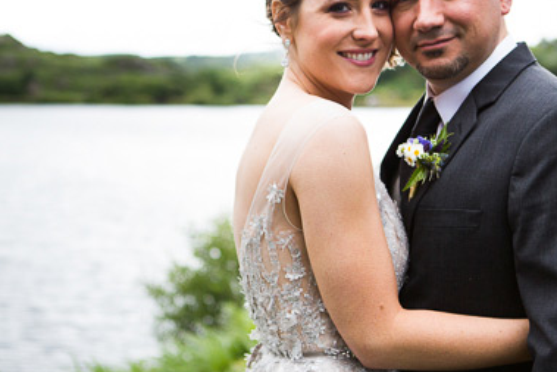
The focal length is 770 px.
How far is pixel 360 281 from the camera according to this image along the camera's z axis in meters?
2.62

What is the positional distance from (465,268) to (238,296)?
1129 cm

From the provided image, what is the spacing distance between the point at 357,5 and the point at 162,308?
41.0 ft

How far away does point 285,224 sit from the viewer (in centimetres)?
287

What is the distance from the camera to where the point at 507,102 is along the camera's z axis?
265cm

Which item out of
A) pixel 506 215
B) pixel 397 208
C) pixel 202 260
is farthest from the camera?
pixel 202 260

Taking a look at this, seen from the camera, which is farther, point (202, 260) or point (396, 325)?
point (202, 260)

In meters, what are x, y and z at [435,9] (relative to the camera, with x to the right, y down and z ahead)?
(0.59, -0.66, 2.86)

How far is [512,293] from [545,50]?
7161 centimetres

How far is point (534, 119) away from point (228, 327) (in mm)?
9450

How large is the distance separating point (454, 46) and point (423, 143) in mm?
406

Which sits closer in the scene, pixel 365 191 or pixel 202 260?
pixel 365 191

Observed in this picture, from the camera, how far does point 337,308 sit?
2.71 metres

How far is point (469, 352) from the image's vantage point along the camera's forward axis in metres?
2.56

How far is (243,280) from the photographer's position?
3156 mm

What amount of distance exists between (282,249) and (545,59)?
66943 millimetres

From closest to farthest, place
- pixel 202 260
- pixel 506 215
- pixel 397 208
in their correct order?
1. pixel 506 215
2. pixel 397 208
3. pixel 202 260

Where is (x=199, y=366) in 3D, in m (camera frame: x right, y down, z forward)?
(-0.97, 2.21, 9.46)

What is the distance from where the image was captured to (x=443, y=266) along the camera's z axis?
267 centimetres

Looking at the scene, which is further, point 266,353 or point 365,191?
point 266,353

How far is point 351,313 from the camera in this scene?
267 cm

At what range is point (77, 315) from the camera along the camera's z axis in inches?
902

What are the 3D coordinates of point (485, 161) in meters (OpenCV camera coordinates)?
(0.69, -0.08, 2.56)
